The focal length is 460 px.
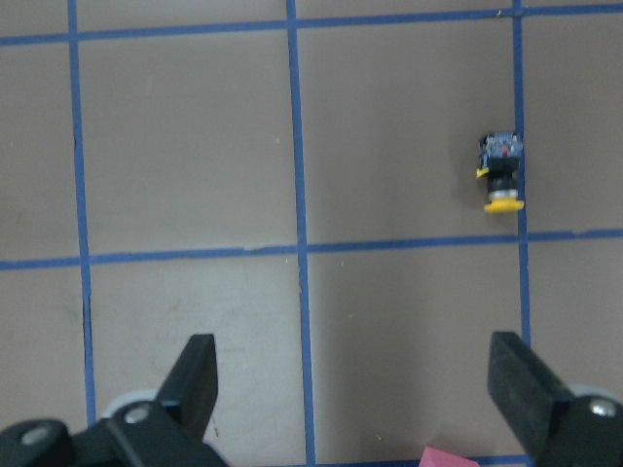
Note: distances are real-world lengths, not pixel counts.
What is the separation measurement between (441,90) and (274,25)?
19.1 centimetres

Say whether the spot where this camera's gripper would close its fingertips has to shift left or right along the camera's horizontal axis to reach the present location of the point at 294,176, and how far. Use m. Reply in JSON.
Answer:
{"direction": "left", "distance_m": 0.038}

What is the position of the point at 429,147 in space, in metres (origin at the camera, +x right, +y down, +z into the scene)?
(0.118, -0.091, 0.487)

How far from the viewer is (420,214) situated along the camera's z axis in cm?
48.9

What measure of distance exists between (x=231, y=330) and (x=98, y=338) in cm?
14.5

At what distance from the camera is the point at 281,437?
19.48 inches

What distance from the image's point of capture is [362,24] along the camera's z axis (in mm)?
485

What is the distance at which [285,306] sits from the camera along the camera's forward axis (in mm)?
492

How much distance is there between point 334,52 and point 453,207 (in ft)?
0.687

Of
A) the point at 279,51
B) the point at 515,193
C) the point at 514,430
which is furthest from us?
the point at 279,51

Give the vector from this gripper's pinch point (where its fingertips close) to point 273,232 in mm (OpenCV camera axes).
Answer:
(-61, -39, 331)

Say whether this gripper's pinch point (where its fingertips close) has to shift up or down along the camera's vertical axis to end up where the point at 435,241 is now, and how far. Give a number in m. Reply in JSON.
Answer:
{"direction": "up", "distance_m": 0.028}

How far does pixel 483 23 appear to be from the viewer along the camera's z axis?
0.484 metres

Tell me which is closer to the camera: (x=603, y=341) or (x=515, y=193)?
(x=515, y=193)

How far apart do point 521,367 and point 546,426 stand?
0.69 inches

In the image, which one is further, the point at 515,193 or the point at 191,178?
the point at 191,178

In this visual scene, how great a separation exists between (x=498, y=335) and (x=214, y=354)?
0.288 ft

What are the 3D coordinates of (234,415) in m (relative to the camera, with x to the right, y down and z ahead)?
(-0.093, 0.200, 0.495)

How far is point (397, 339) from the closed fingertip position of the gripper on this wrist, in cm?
34.9

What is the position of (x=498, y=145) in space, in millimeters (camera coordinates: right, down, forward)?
(180, -87, 457)

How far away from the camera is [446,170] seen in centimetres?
48.8

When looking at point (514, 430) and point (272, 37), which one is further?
point (272, 37)

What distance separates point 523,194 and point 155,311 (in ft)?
1.365

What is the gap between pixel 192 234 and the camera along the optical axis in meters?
0.491

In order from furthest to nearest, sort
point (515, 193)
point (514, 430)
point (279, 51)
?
point (279, 51) > point (515, 193) > point (514, 430)

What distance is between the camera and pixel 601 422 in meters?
0.093

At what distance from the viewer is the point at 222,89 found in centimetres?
48.7
